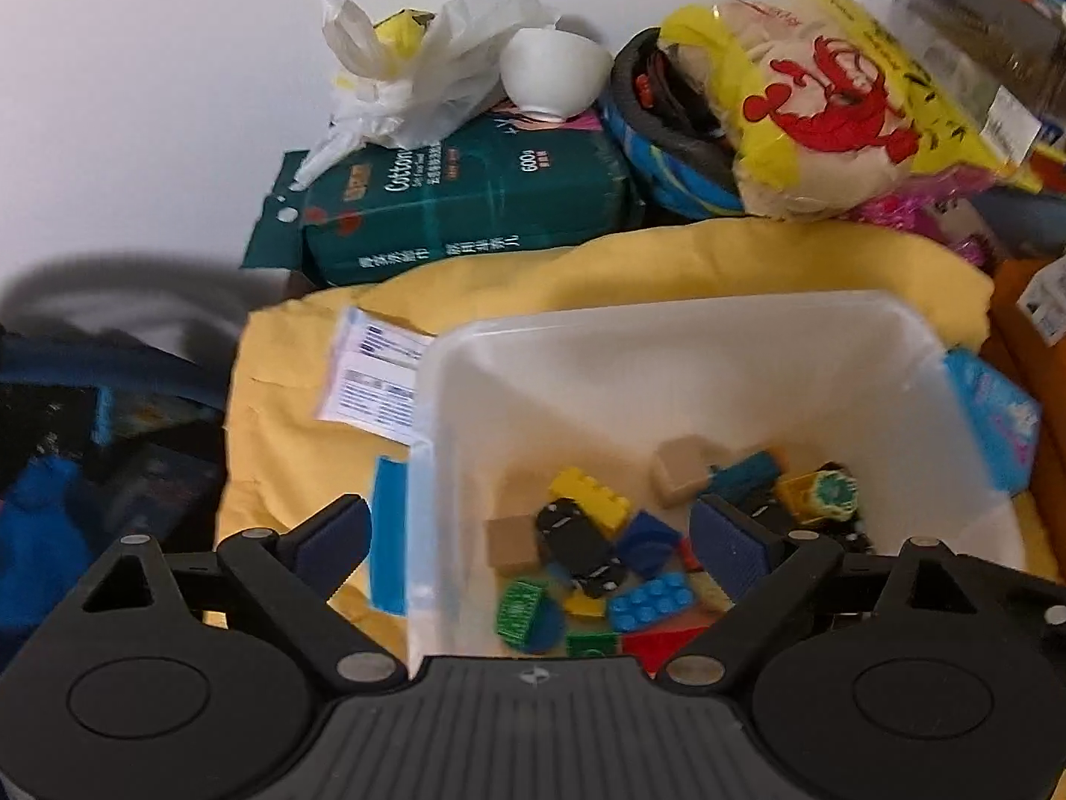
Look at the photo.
1. Relative to the yellow snack bag at (829, 100), which way is the blue brick at (651, 600) in the photo: right or left?
left
2. how far and which way, in camera directions (left/right, up/down, forward/back), is the dark green tissue pack at (454, 197) from the yellow cushion at (679, 256)? No need to be exact.
169 millimeters to the left, 50 millimeters up and 19 millimeters forward
3. Seen from the wrist camera, is moving the yellow snack bag at (829, 100) toward the yellow brick at (589, 497) a move to the right or to the left?
left
4. Horizontally in the photo, is the path from the black toy car to the yellow snack bag at (829, 100) to the right or to the left?
right
5. in the photo, does the yellow cushion at (679, 256) have to go down or up to get to the yellow snack bag at (829, 100)?
up
6. With the dark green tissue pack as the reference, is the white translucent plastic bin at (679, 353) to its left or right in the image?
right
